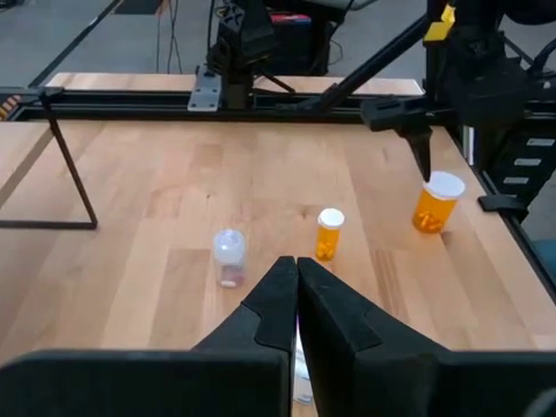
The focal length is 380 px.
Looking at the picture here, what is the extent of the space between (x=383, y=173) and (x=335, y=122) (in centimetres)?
14.4

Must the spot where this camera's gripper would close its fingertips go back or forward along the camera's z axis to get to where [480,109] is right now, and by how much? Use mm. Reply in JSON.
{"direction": "forward", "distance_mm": 214}

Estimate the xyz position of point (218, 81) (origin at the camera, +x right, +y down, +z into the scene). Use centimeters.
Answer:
(-11.2, -23.5, 69.4)

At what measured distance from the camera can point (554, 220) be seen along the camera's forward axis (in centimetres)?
167.3

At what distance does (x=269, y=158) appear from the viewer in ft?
1.86

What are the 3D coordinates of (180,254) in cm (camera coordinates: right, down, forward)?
(-11.3, 5.3, 42.7)

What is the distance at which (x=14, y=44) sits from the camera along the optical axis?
110.98 inches

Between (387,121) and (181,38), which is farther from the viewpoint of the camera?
(181,38)

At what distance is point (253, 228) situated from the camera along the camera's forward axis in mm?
461

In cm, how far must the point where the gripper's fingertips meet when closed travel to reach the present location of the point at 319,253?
32.3

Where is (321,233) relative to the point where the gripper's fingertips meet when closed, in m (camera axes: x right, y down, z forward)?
(0.041, 0.007, 0.296)

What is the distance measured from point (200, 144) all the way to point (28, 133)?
0.28m

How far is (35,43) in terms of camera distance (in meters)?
2.85

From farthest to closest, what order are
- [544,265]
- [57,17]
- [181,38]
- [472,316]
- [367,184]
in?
[57,17] > [181,38] > [367,184] > [544,265] > [472,316]

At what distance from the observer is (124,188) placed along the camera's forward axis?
19.86 inches

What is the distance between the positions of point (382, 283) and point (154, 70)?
8.628 feet

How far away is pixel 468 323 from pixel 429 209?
0.441ft

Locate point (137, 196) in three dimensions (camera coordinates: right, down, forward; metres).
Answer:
(-0.189, -0.016, 0.494)

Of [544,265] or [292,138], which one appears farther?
[292,138]

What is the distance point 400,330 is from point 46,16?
4.21 meters

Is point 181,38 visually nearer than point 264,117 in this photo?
No

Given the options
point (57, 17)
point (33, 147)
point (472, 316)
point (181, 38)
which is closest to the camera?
point (33, 147)

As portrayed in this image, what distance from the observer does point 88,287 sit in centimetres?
38.8

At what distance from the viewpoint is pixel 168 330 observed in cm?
35.8

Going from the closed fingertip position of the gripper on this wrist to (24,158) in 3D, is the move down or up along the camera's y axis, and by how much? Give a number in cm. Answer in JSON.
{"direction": "up", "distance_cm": 6.4}

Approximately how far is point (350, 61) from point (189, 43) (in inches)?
49.70

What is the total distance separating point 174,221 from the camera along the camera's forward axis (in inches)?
18.24
